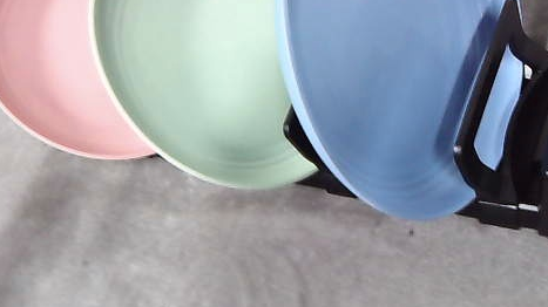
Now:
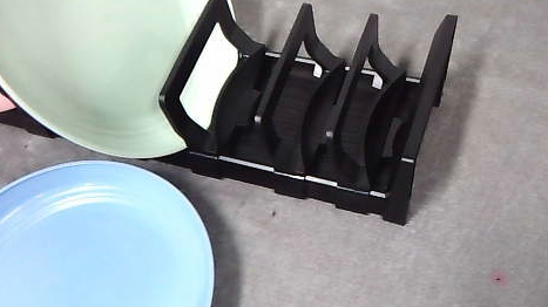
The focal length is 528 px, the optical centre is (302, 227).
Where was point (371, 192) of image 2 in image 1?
[520, 206]
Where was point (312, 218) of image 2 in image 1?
[454, 236]
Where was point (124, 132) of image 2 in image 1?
[259, 164]
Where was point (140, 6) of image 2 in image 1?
[267, 35]
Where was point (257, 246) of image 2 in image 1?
[395, 269]
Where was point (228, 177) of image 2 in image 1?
hidden
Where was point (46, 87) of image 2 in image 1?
[185, 132]
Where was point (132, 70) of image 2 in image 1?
[263, 100]
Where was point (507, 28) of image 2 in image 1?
out of view
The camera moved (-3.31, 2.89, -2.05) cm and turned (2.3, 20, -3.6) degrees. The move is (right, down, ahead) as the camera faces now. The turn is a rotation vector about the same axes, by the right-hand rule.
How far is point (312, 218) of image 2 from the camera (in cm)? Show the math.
Same point in image 1: (454, 236)
Lens distortion: small
Corrected for the turn = (454, 236) rotated by (-2.3, -20, 3.6) degrees = (264, 260)
Shift in x = 264 - 312 = -48 px
Pixels from centre = 264 - 302 = -38 px
Depth = (focal length * move right - pixels from centre * move ahead) / shift = (528 * (-3.31) - (-38) * (-2.05)) / (-48) = (-1747.68 - 77.9) / (-48) = -1825.58 / (-48) = 38.0 cm
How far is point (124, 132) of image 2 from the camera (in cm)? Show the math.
Same point in image 1: (259, 164)
Lens distortion: small
Corrected for the turn = (259, 164) rotated by (-2.3, -20, 3.6) degrees = (64, 172)
Shift in x = 64 - 124 = -60 px
Pixels from centre = 64 - 302 = -238 px
Depth = (focal length * move right - pixels from centre * move ahead) / shift = (528 * (-3.31) - (-238) * (-2.05)) / (-60) = (-1747.68 - 487.9) / (-60) = -2235.58 / (-60) = 37.3 cm
